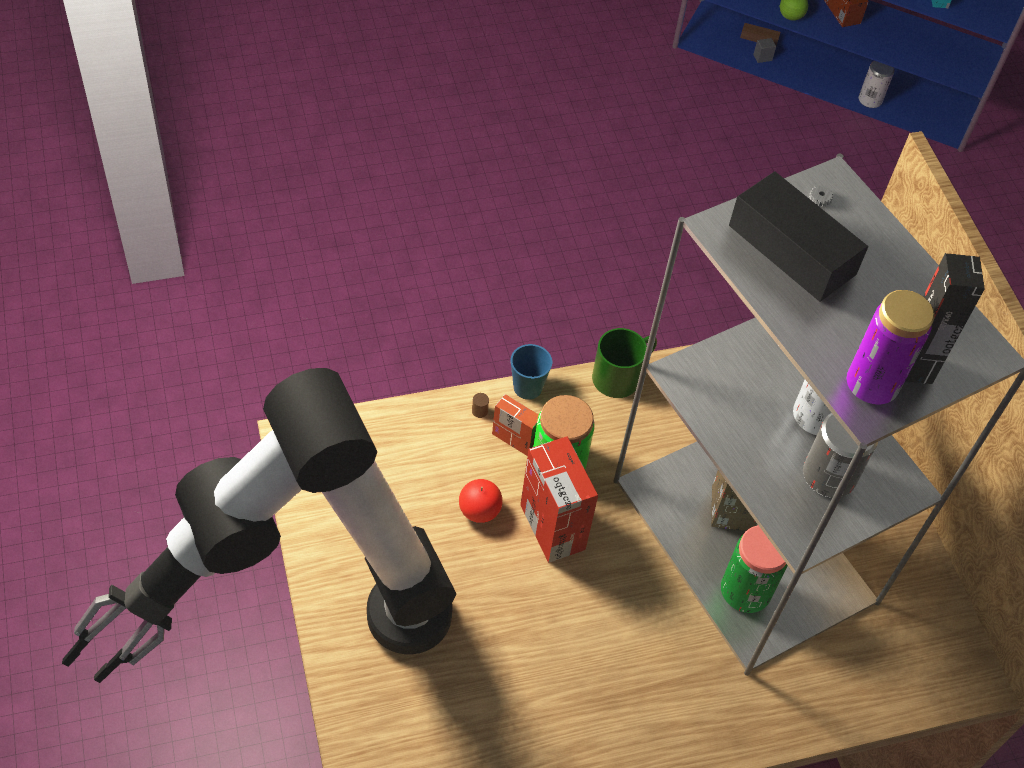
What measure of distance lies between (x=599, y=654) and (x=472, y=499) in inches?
11.82

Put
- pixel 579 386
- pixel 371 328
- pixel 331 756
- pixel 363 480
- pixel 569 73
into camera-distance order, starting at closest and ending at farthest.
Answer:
1. pixel 363 480
2. pixel 331 756
3. pixel 579 386
4. pixel 371 328
5. pixel 569 73

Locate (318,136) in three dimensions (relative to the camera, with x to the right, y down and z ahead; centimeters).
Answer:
(-50.2, -64.2, 368.6)

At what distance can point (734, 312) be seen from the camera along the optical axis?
345.0 centimetres

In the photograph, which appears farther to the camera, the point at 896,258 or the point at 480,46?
the point at 480,46

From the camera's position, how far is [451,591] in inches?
77.81

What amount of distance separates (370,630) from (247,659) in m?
0.864

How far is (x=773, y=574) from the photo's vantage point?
2039 mm

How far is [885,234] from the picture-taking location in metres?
1.755

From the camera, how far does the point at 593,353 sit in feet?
10.994

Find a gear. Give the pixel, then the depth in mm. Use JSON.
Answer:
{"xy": [821, 195], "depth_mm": 1784}

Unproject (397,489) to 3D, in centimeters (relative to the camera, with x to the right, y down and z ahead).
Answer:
(-18.0, 16.6, 223.0)

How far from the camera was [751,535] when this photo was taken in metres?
2.053

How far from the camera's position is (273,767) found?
2739 millimetres

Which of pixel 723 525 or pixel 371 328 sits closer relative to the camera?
pixel 723 525

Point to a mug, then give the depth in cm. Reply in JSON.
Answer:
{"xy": [619, 362], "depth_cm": 239.4}

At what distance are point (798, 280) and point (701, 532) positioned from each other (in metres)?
0.630

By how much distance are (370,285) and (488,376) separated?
383 millimetres

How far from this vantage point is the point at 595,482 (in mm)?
2262
